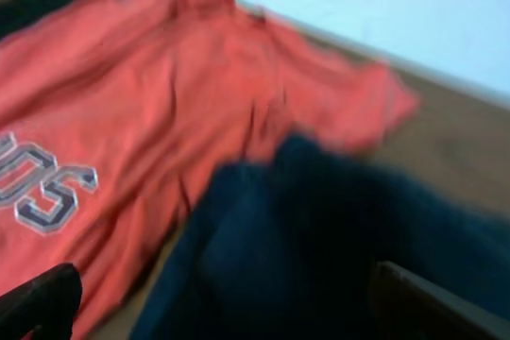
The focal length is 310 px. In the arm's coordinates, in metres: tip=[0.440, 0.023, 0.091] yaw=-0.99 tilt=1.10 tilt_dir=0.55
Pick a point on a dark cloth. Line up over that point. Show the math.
Dark cloth: pixel (296, 221)
Where the gripper would land: (212, 333)
Error right in the picture: about 0.057 m
Error up in the picture: about 0.072 m
Picture right, in the arm's axes = (cos(yaw), sin(yaw)) = (cos(-0.99), sin(-0.99)) = (0.549, -0.836)
Picture up, in the arm's axes = (-sin(yaw), cos(yaw)) = (0.836, 0.549)
Move = error right * picture right + error up * picture up = 0.057 * (0.549, -0.836) + 0.072 * (0.836, 0.549) = (0.091, -0.008) m
Target = tip + move = (0.440, 0.023) + (0.091, -0.008) = (0.531, 0.015) m
Distance to move = sqrt(0.091^2 + (-0.008)^2) = 0.091 m
Lined up before moving (within 0.02 m)? 0.091 >= 0.02, so no
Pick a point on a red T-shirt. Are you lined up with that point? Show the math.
Red T-shirt: pixel (141, 91)
Where the gripper would land: (212, 333)
Error right in the picture: about -0.066 m
Error up in the picture: about 0.180 m
Picture right, in the arm's axes = (cos(yaw), sin(yaw)) = (cos(-0.99), sin(-0.99)) = (0.549, -0.836)
Picture up, in the arm's axes = (-sin(yaw), cos(yaw)) = (0.836, 0.549)
Move = error right * picture right + error up * picture up = -0.066 * (0.549, -0.836) + 0.180 * (0.836, 0.549) = (0.114, 0.154) m
Target = tip + move = (0.440, 0.023) + (0.114, 0.154) = (0.554, 0.177) m
Distance to move = sqrt(0.114^2 + 0.154^2) = 0.192 m
Lined up (within 0.02 m)? 0.192 >= 0.02, so no
